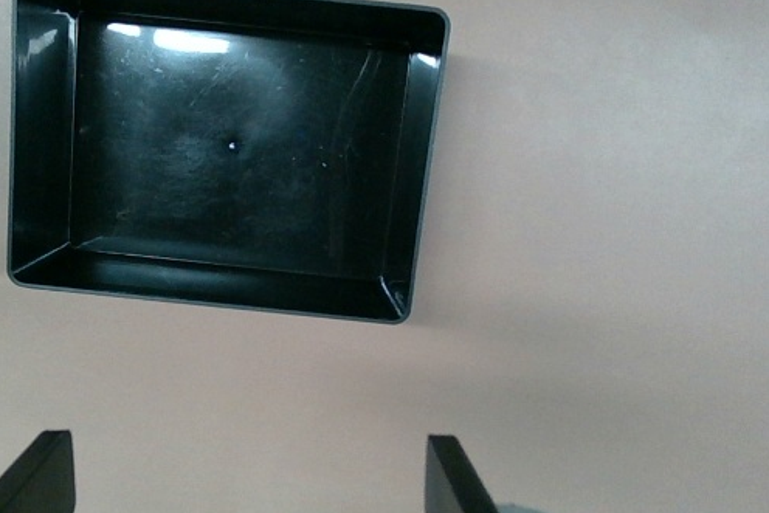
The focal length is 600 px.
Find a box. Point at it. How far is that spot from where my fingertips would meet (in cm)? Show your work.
Where the fingertips would meet: at (255, 450), depth: about 16.4 cm
Box: at (45, 121), depth: about 50.8 cm
Forward = object depth - fingertip depth = 50.8 - 16.4 = 34.4 cm
Right of the fingertips: about -20.1 cm
Down from the fingertips: about -15.3 cm
Distance = sqrt(forward^2 + right^2 + down^2) = sqrt(34.4^2 + (-20.1)^2 + (-15.3)^2) = 42.7 cm
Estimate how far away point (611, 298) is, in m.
0.568
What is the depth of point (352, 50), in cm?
53.6
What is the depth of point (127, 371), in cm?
58.5
